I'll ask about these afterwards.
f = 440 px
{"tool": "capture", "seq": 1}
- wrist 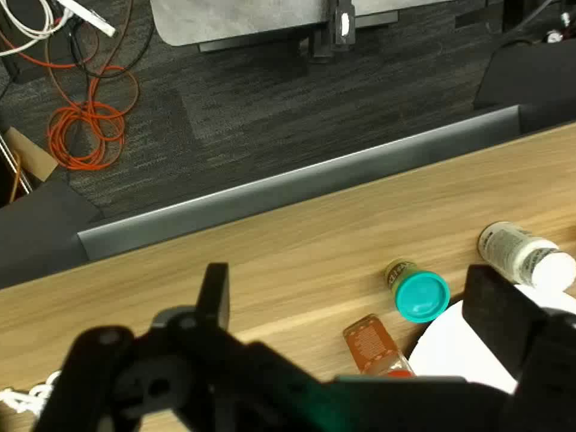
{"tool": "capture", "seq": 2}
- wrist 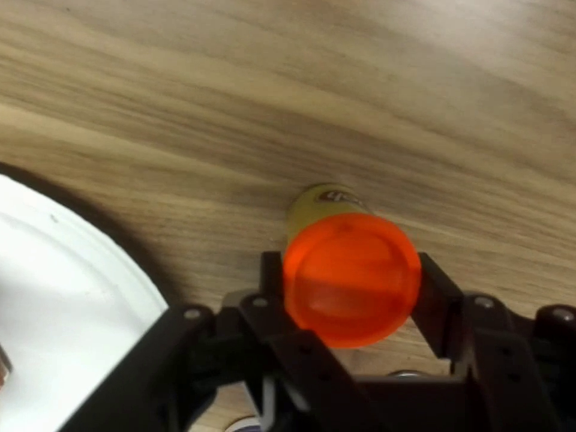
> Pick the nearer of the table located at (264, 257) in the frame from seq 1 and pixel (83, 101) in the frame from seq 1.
the table located at (264, 257) in the frame from seq 1
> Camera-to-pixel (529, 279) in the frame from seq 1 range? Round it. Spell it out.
forty centimetres
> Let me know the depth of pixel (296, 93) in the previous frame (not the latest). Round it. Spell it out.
one hundred forty-nine centimetres
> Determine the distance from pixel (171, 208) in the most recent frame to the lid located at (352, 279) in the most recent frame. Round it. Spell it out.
nine centimetres
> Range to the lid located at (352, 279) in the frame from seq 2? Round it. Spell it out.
fifteen centimetres
